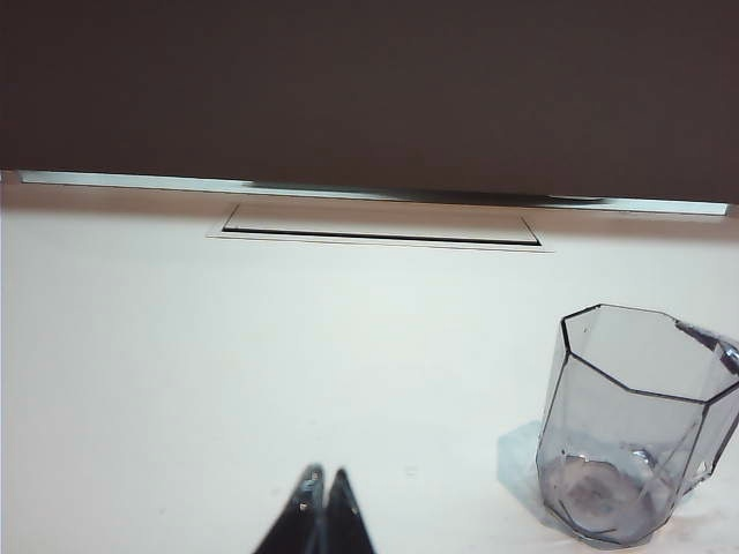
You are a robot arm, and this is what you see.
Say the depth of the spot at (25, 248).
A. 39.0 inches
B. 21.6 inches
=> B
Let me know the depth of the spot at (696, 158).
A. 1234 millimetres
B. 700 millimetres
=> B
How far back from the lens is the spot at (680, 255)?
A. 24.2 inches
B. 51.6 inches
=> A
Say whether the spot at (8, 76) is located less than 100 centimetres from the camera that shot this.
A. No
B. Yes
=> B
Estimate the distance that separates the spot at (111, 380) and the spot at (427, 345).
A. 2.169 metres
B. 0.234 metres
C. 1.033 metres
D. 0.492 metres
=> B
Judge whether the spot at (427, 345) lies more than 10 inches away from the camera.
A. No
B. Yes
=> B
